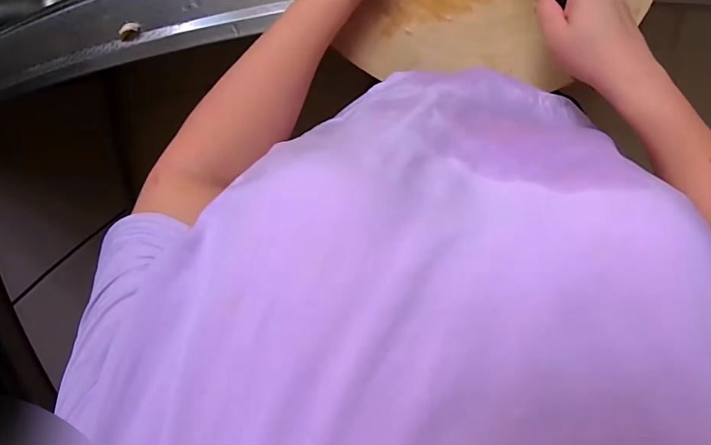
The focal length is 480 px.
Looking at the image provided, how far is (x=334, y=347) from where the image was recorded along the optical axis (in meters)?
0.17

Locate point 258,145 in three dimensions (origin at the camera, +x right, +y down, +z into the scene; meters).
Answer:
(-0.066, -0.049, 0.310)

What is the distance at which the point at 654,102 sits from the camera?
28.0cm

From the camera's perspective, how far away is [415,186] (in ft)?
0.77

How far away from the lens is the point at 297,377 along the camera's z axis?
0.17 meters

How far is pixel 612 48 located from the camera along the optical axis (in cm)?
28.9

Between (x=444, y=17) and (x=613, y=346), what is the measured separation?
0.35 meters

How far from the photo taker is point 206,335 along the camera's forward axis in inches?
7.03

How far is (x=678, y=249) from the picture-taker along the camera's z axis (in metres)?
0.19

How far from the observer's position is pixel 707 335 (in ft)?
0.53

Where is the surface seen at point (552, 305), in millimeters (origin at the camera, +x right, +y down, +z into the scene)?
(80, 36, 182)

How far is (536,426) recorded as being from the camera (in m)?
0.15

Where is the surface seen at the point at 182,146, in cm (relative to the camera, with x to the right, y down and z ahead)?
(-12.2, -4.8, 31.3)
